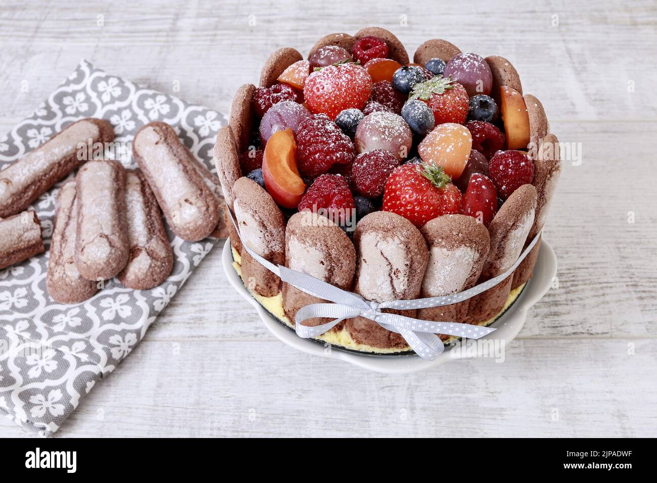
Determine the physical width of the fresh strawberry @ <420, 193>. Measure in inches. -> About 1.6 inches
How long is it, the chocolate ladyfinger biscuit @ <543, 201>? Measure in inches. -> About 3.5 inches
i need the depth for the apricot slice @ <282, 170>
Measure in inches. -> About 21.0 inches
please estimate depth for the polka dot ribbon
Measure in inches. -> About 20.8 inches
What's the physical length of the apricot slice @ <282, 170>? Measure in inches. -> About 1.7 inches
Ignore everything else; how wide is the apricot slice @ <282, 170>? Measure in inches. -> About 0.8 inches
